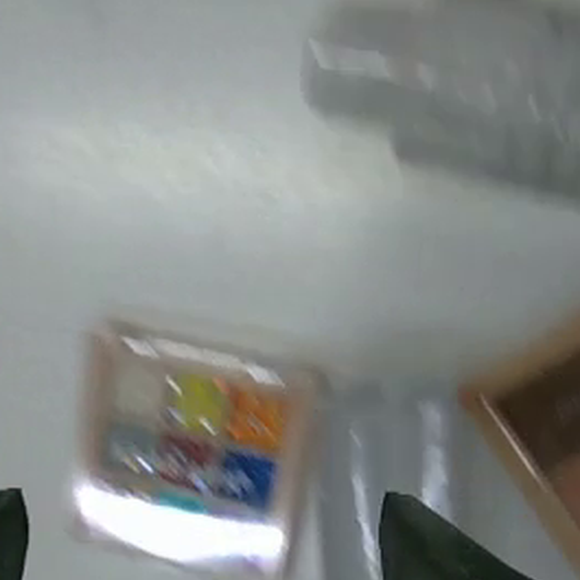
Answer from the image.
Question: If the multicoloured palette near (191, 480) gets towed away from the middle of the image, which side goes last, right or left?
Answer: Right

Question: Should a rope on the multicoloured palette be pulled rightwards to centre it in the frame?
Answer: Yes

